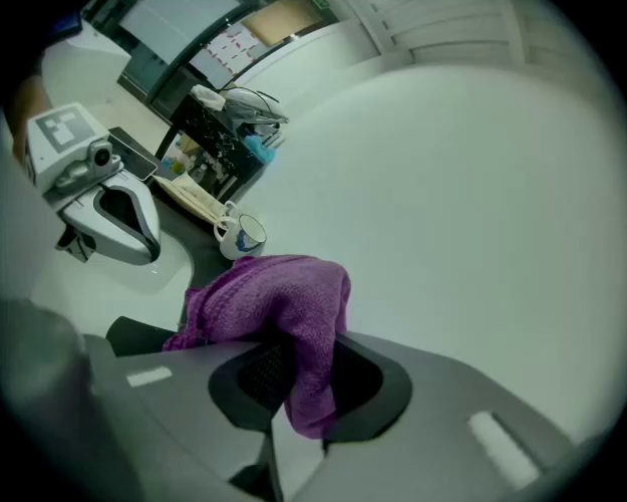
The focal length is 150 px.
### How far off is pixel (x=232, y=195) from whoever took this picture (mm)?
approximately 784 mm

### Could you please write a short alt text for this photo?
A fisheye view of a gripper holding a purple cloth, with mugs and a second gripper nearby.

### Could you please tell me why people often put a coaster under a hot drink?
A coaster helps protect the table's surface from heat marks and moisture rings.

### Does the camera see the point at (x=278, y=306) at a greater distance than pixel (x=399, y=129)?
no

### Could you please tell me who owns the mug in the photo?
Sorry, the photo can't show that.

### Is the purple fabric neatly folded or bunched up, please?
It is bunched up and draped loosely.

